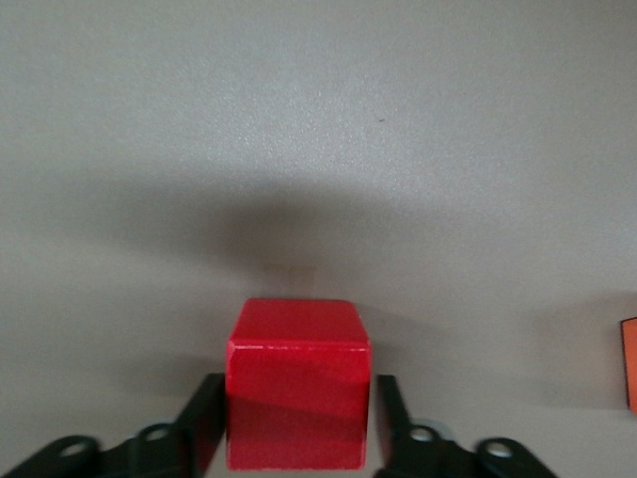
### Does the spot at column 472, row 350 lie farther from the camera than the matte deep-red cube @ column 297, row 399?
yep

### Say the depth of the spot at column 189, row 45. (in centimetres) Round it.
around 17cm

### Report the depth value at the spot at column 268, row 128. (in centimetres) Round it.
around 18cm

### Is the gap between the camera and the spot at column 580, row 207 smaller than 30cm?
yep

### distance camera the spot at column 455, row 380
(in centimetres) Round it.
around 20cm

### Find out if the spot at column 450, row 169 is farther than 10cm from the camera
yep

